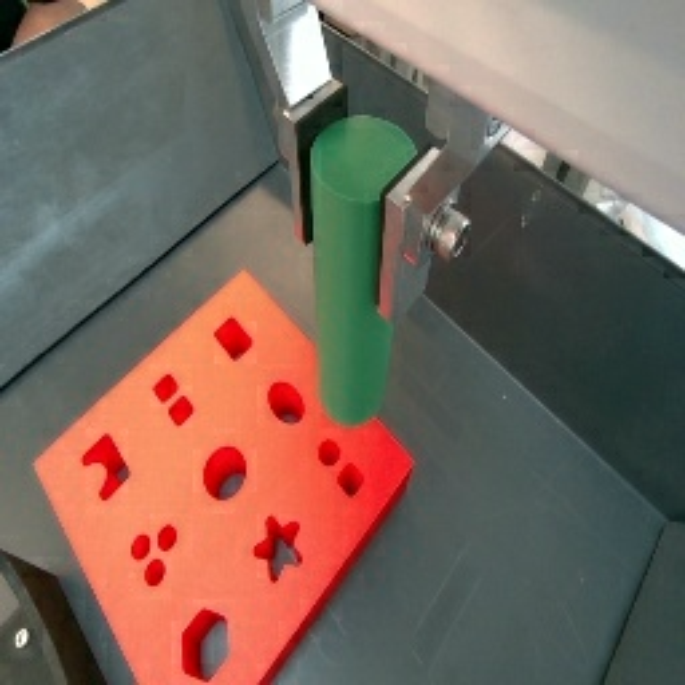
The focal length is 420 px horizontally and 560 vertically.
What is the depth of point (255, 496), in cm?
33.6
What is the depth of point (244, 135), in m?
0.553
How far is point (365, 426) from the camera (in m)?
0.362
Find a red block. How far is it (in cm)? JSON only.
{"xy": [210, 496], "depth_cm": 33.6}
